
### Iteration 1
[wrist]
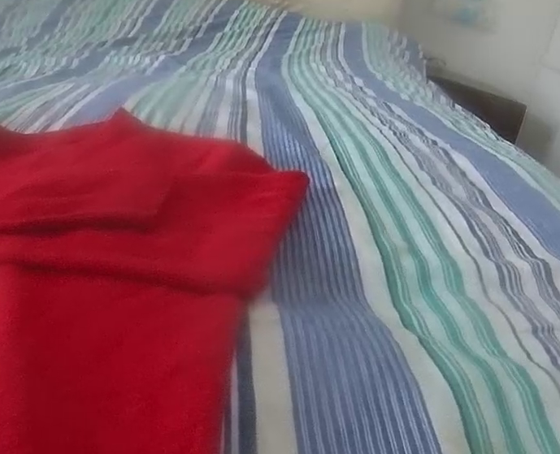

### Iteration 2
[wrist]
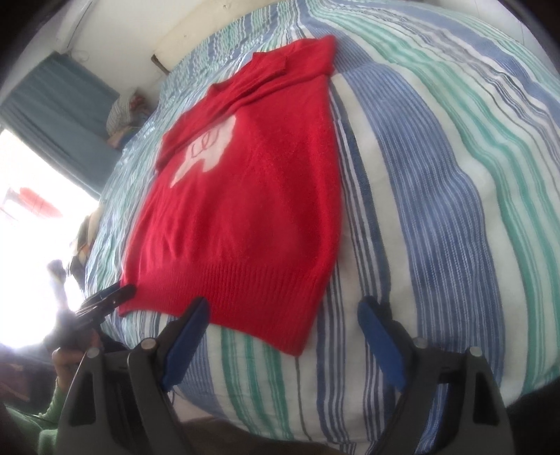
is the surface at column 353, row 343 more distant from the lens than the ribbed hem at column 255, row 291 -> no
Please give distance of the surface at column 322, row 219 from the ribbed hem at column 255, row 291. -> 6.3 cm
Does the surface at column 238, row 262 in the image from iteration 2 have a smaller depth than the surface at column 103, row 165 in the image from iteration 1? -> yes
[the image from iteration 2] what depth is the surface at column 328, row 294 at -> 11.8 cm
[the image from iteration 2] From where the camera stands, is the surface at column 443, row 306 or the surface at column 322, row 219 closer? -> the surface at column 443, row 306
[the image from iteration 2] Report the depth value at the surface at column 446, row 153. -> 9.8 cm
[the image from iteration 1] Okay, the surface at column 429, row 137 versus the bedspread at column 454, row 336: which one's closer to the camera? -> the bedspread at column 454, row 336
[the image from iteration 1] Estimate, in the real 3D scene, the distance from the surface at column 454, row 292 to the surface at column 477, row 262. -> 4.3 cm
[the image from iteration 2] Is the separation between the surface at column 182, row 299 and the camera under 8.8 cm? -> no
